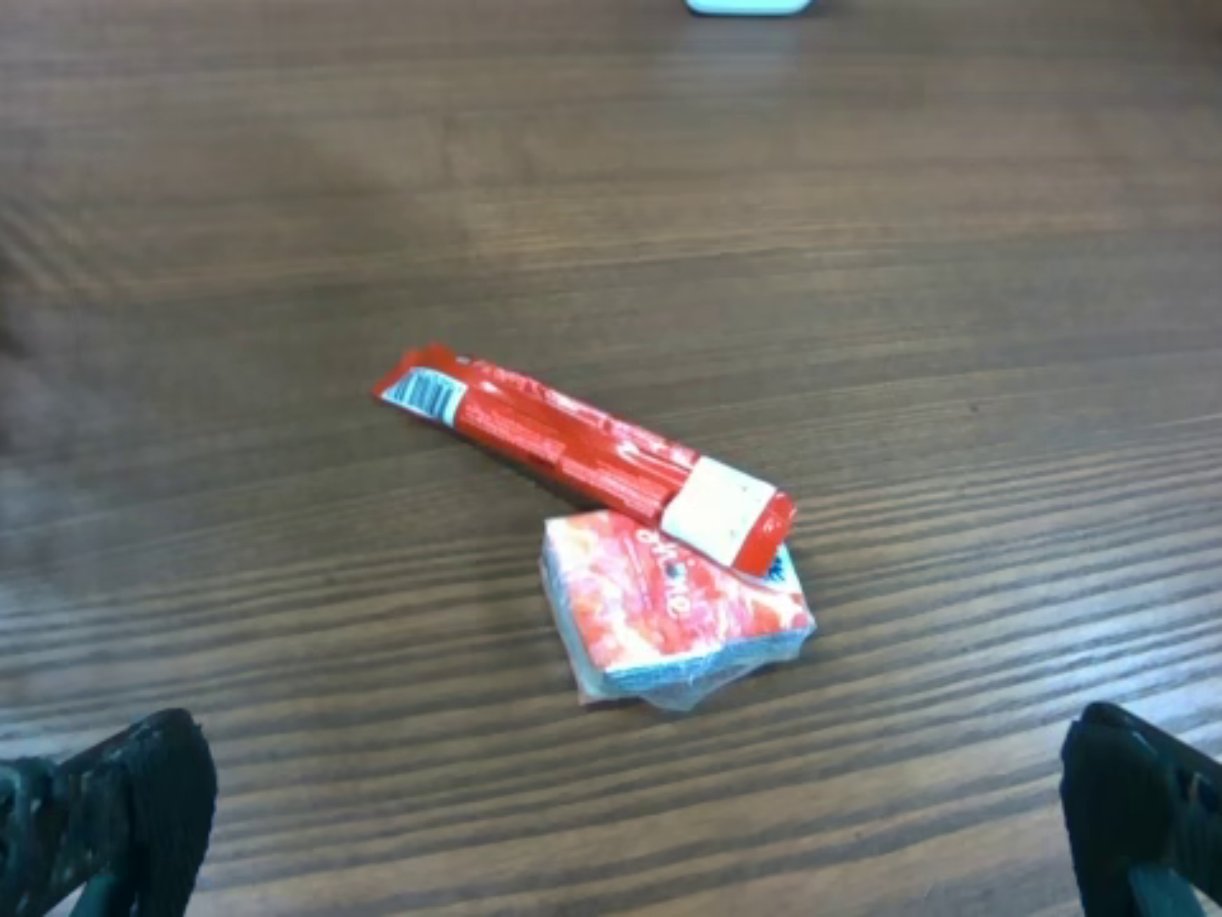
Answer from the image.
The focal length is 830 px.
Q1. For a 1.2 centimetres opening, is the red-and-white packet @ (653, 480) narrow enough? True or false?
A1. false

